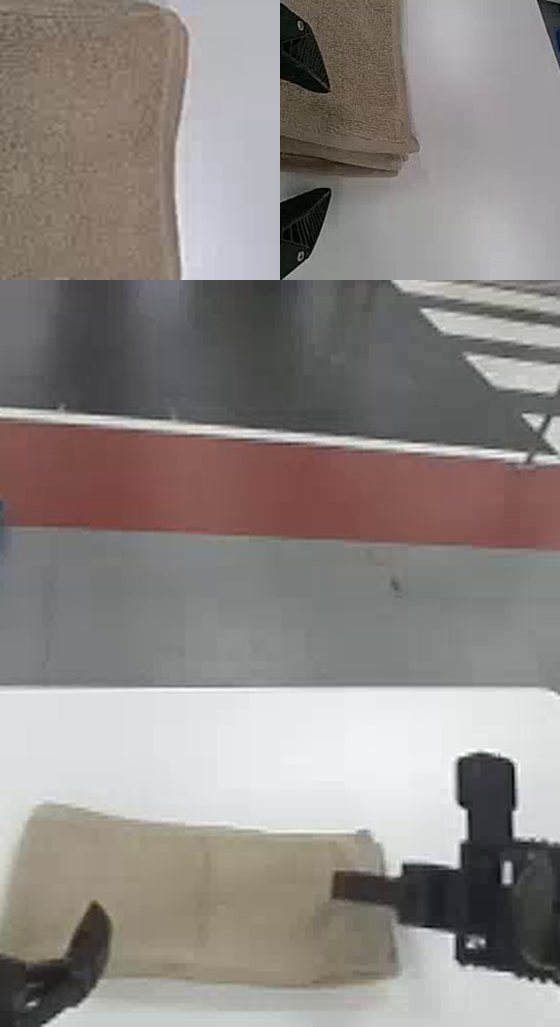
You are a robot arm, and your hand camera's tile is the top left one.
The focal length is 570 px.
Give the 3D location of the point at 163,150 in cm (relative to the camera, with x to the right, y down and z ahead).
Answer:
(1.7, 0.7, 39.3)

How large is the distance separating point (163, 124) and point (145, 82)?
0.105ft

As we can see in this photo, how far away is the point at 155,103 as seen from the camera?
0.384 meters

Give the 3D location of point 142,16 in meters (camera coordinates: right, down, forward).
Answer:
(0.003, -0.077, 0.369)

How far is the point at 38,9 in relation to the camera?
1.080ft

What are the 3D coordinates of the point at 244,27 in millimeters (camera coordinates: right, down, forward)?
(80, -87, 434)

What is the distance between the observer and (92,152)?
35.9cm

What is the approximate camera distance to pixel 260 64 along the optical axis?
1.481 feet

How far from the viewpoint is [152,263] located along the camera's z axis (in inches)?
15.54

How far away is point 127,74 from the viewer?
0.368m

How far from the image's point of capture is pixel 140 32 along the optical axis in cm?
36.9

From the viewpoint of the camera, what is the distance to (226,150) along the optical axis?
43.6cm

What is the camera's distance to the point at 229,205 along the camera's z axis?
445 millimetres
